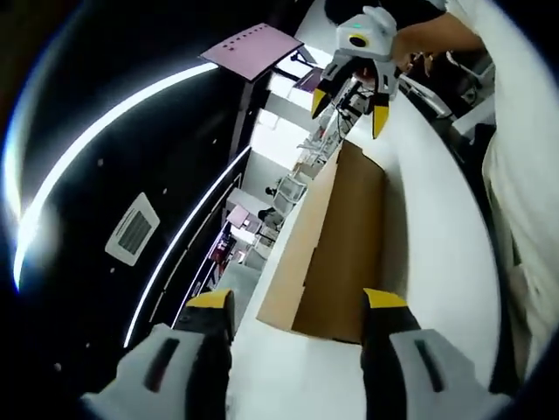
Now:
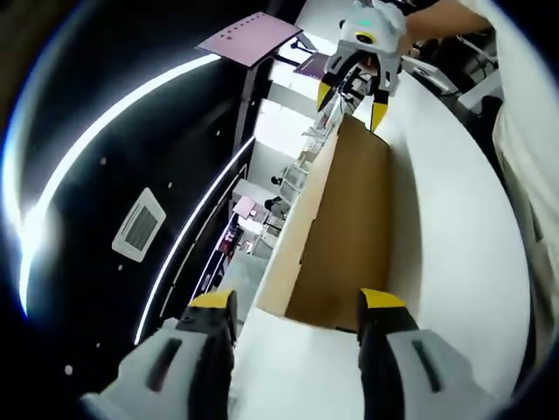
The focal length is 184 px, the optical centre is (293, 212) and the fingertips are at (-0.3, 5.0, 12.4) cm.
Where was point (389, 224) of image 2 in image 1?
[381, 244]
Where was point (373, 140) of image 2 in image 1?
[369, 166]
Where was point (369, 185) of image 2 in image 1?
[364, 210]
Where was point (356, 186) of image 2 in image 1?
[353, 212]
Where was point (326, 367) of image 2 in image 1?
[323, 375]
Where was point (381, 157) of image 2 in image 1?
[376, 181]
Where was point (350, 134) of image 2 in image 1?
[349, 161]
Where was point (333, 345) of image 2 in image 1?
[328, 354]
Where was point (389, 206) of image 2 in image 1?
[381, 228]
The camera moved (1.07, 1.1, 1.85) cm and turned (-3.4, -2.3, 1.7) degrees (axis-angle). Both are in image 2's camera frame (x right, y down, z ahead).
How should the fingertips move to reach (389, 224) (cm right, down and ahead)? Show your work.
Same point in image 1: (381, 244)
Lens distortion: small
Without the rotation = (381, 244) rotated by (3.4, 2.3, -1.7) degrees = (390, 231)
Shift in y = 231 − 224 = 7 px, too small to triangulate
Depth ≈ 19.2 cm
Right of the camera ≈ 11.2 cm
Down from the camera ≈ 1.4 cm
From the fingertips = (right, down, depth) − fingertips = (11.2, 1.4, 19.2) − (-0.3, 5.0, 12.4) = (11.5, -3.6, 6.8) cm
Is that point where the fingertips would close? no
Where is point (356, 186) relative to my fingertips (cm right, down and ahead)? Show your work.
Same point in image 1: (353, 212)
Lens distortion: too large to triangulate
Depth ≈ 19.3 cm
Right of the camera ≈ 7.0 cm
Down from the camera ≈ -2.8 cm
From the fingertips = (right, down, depth) − fingertips = (7.0, -2.8, 19.3) − (-0.3, 5.0, 12.4) = (7.3, -7.8, 6.9) cm
Is that point where the fingertips would close? no
